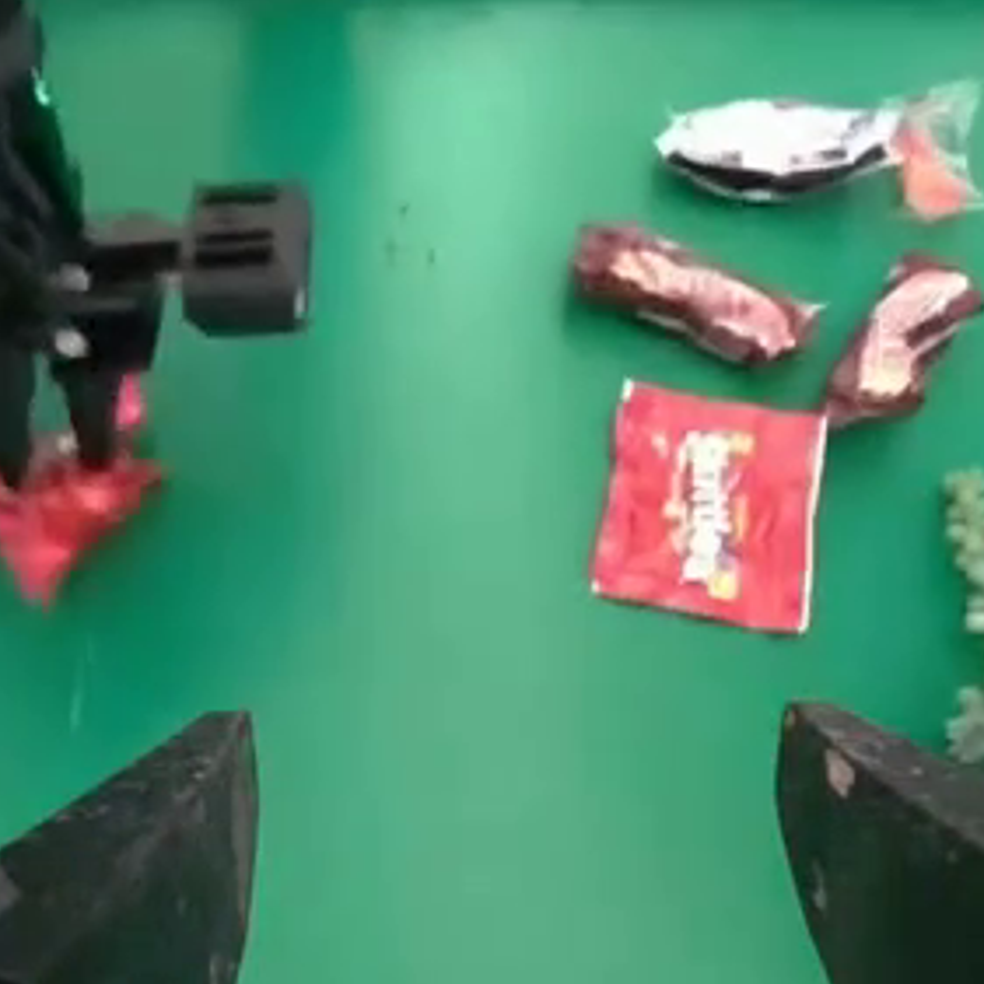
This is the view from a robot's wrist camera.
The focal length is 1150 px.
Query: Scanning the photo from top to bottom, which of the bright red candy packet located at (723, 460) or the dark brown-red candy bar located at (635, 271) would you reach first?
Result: the dark brown-red candy bar
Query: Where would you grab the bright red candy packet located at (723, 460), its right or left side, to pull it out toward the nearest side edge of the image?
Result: right
